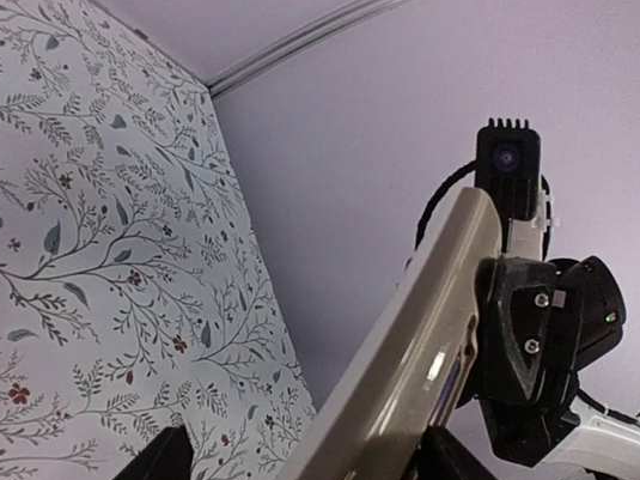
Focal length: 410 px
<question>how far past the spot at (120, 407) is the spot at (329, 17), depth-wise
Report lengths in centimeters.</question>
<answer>43.2cm</answer>
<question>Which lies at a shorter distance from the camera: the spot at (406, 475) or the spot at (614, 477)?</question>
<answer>the spot at (406, 475)</answer>
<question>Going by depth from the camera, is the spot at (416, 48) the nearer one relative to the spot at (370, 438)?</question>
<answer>no</answer>
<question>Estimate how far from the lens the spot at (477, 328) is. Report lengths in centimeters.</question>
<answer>12.8cm</answer>
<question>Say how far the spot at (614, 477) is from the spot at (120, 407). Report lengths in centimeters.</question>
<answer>49.6cm</answer>
